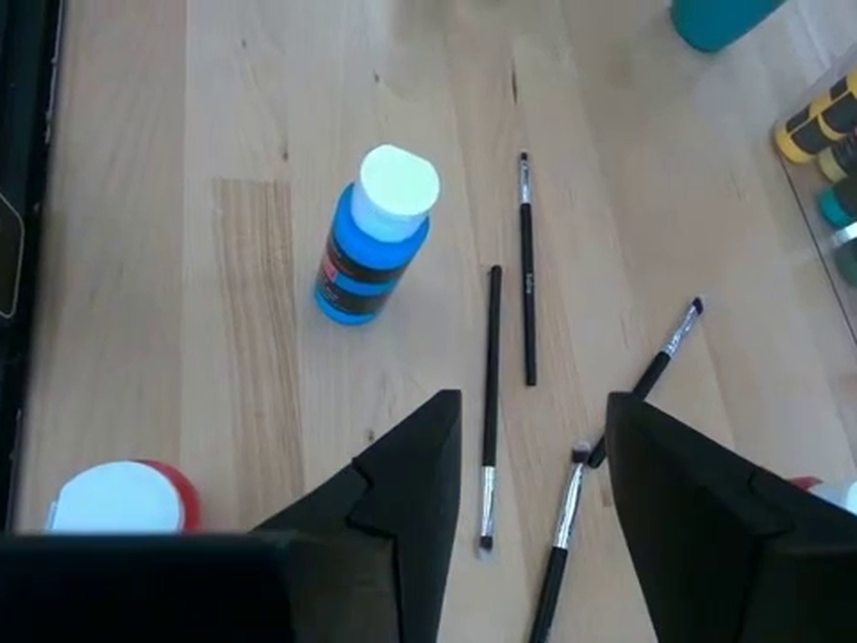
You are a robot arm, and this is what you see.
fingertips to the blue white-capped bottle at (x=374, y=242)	12 cm
